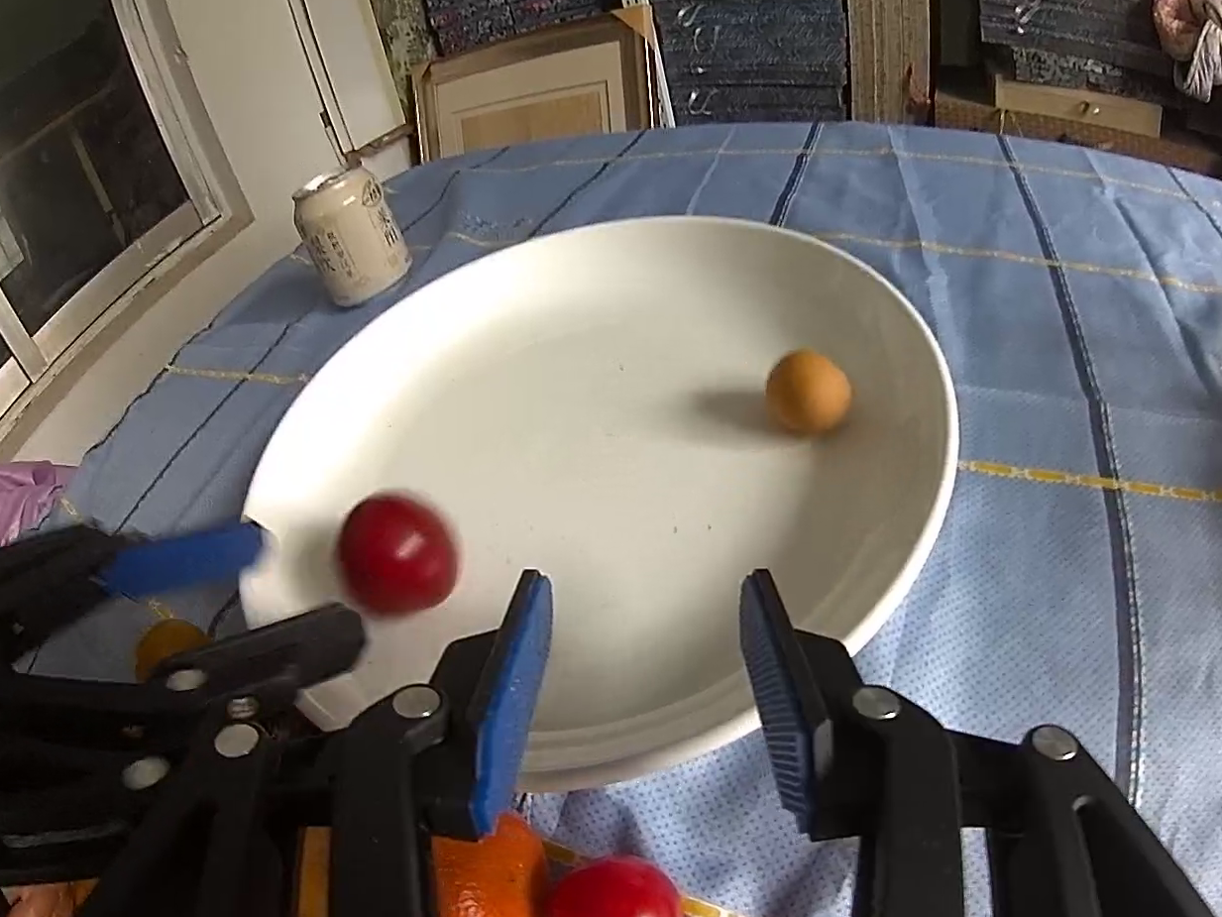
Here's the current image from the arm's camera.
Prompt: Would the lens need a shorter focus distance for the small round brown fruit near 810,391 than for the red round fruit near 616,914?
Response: No

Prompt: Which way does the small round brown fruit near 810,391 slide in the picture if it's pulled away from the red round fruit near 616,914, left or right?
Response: Right

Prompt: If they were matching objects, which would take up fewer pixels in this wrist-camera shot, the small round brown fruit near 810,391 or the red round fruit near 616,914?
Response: The small round brown fruit

